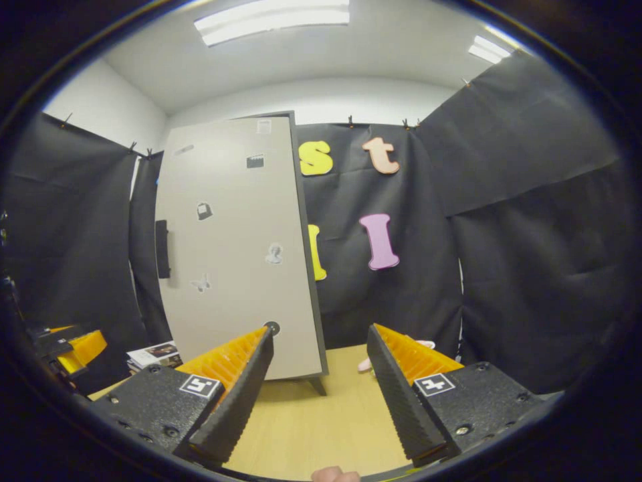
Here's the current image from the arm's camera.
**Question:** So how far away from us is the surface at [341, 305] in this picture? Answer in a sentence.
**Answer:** Along the camera's viewing axis, the surface at [341, 305] is 1016 millimeters out.

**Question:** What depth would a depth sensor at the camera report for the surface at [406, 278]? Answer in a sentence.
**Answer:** The distance between the camera and the surface at [406, 278] comes out to 1031 millimeters.

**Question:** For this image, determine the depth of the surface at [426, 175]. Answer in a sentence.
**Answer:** From the viewpoint of this photo, the surface at [426, 175] is 1105 millimeters away.

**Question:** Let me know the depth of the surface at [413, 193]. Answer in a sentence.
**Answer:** Seen from the camera, the surface at [413, 193] lies at a depth of 1108 millimeters.

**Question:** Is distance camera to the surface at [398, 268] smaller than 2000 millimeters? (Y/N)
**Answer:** Y

